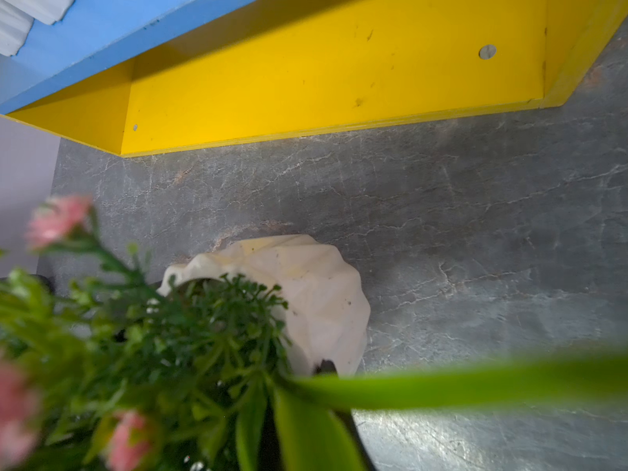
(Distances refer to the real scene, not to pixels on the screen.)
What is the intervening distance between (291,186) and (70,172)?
500 mm

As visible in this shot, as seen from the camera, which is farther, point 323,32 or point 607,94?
point 323,32

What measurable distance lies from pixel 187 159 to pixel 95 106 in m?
0.16

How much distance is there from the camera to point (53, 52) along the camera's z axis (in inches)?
7.21

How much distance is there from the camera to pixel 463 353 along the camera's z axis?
0.18m

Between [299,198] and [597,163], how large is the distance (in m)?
0.20

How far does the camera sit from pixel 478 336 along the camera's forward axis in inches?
7.01

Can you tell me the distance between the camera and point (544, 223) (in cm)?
16.8

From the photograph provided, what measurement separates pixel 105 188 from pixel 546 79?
538 mm

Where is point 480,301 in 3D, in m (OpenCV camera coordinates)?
(0.108, 0.040, 0.179)

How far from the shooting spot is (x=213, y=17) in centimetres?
12.2

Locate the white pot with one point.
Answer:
[314, 293]

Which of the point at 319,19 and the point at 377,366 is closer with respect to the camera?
the point at 377,366

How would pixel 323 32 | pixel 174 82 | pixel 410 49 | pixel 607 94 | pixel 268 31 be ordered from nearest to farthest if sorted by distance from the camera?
pixel 607 94 → pixel 410 49 → pixel 323 32 → pixel 268 31 → pixel 174 82

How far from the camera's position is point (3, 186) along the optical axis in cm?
47.9

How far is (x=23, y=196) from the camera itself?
499 mm

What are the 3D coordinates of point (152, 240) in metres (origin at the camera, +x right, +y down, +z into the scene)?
(-0.216, 0.006, 0.342)

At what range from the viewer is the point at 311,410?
68 mm
